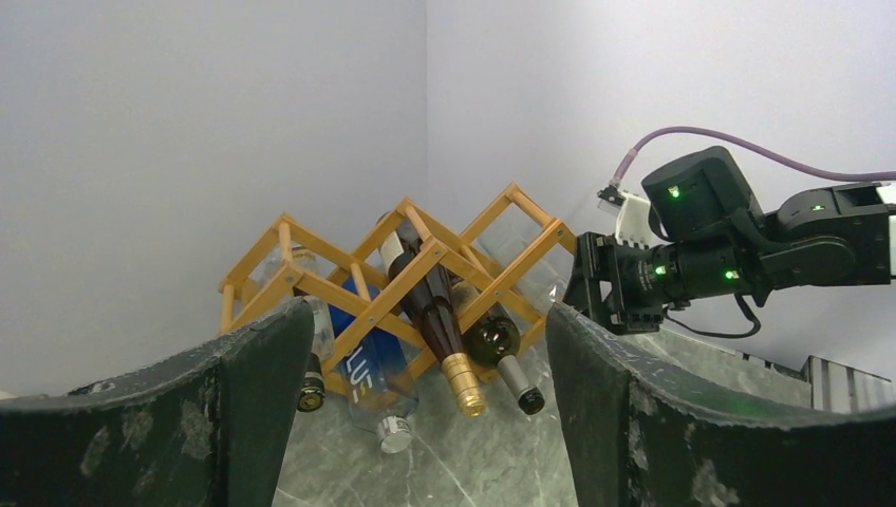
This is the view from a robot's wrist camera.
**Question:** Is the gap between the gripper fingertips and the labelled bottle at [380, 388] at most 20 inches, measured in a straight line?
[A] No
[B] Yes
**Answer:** B

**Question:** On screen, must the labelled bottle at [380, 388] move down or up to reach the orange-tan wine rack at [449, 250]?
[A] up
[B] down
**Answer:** A

